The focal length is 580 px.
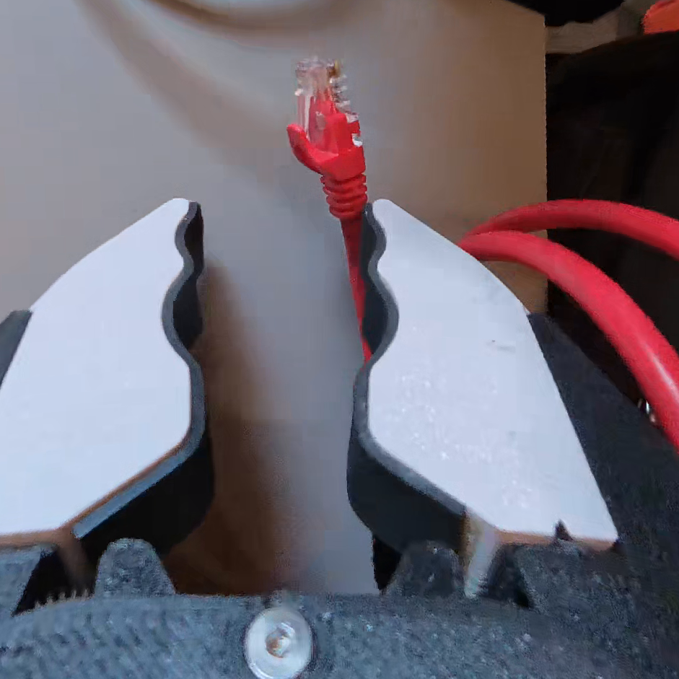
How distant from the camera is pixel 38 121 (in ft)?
0.414

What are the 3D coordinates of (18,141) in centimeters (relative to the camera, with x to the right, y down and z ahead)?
(-7.6, -4.7, 12.4)

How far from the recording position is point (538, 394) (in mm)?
85

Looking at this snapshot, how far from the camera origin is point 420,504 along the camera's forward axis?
0.072 m

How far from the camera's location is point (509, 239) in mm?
139

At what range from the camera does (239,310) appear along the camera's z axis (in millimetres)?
157

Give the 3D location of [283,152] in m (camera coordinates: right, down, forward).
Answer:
(-0.018, -0.057, 0.166)

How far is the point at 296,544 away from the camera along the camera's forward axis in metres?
0.165

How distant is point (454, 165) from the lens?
0.207 meters

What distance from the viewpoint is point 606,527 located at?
0.232 ft

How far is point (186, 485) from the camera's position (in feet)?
0.246

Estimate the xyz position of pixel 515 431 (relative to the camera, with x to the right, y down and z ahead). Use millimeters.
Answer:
(21, 10, 79)
